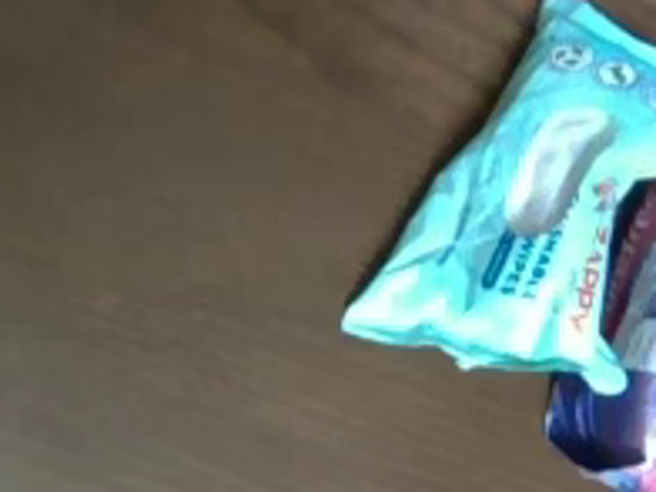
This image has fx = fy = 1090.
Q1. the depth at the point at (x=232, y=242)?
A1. 13.4 in

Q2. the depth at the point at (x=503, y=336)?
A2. 13.8 in

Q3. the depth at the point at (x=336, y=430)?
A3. 13.8 in

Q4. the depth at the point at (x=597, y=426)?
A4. 13.8 in

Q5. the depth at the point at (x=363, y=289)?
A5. 14.1 in

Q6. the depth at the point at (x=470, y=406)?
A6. 14.5 in

